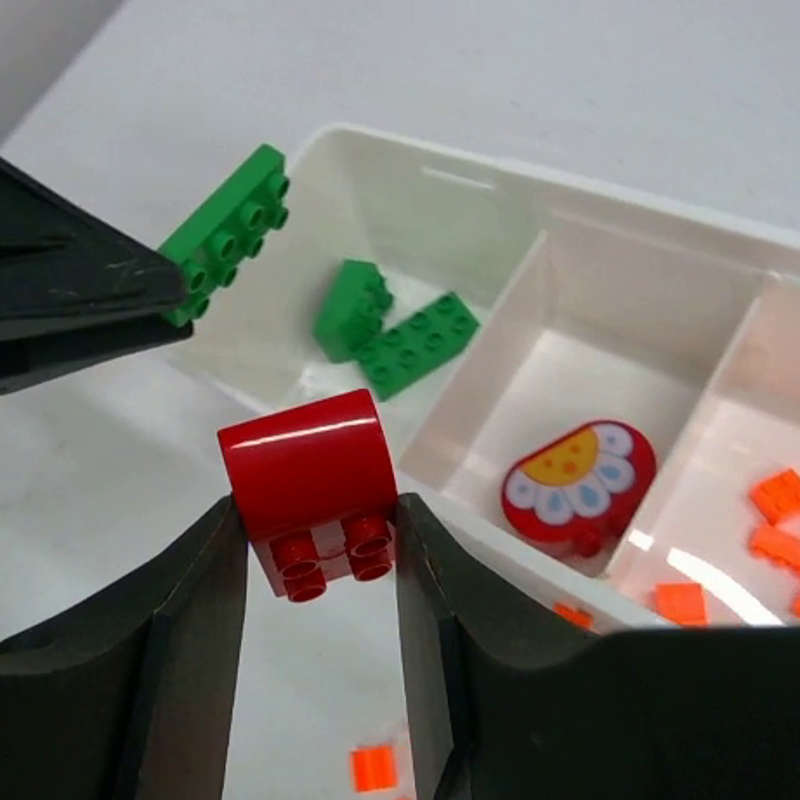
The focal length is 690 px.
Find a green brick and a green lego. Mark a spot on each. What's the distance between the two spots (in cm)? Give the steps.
Green brick: pixel (434, 334), depth: about 34.8 cm
Green lego: pixel (226, 229), depth: about 22.2 cm
Offset across the image: about 8.5 cm
Depth offset = 34.8 - 22.2 = 12.6 cm
Straight-line distance = sqrt(offset across the image^2 + depth offset^2) = sqrt(8.5^2 + 12.6^2) = 15.2 cm
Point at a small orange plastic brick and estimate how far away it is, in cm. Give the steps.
Location: (781, 495)
Edge pixels: (772, 476), (792, 517)
Apparent size = sqrt((792 - 772)^2 + (517 - 476)^2) = 46 px
Actual size: about 1.7 cm
Depth = focal length * actual size / apparent size = 690 * 1.7 / 46 = 25.5 cm
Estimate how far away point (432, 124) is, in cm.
43.2
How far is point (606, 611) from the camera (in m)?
0.20
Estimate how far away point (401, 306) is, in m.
0.38
